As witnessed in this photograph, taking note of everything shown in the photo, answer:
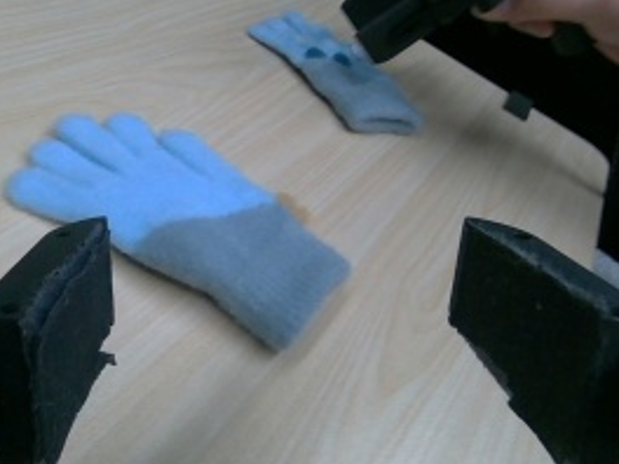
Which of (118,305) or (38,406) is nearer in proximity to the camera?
(38,406)

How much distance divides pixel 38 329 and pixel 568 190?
0.38 metres

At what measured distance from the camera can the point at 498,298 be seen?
0.09 meters

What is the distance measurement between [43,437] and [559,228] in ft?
1.08

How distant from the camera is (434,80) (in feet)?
1.39

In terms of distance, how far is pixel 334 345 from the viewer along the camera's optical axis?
0.20 m

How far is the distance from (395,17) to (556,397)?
253mm

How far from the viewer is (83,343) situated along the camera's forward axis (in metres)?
0.08

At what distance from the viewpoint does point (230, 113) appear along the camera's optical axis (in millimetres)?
273

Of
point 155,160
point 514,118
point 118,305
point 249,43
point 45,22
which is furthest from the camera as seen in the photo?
point 514,118

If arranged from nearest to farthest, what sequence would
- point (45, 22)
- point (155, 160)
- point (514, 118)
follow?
point (155, 160) < point (45, 22) < point (514, 118)

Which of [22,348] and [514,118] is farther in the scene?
[514,118]

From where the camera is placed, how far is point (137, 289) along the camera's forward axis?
6.90 inches

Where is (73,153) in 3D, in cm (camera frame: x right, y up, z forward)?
(-9.7, 3.2, 19.7)

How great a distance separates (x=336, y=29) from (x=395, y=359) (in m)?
0.30

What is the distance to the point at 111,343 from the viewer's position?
158 mm

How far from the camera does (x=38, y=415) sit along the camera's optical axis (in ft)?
0.21

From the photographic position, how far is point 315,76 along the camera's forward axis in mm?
324

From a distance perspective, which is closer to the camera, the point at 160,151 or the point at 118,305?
the point at 118,305

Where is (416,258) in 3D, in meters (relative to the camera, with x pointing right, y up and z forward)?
(0.050, -0.013, 0.255)

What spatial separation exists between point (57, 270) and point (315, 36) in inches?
13.13

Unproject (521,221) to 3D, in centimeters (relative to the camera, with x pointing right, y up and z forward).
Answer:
(12.4, 0.7, 32.2)

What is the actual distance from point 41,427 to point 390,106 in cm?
29.0
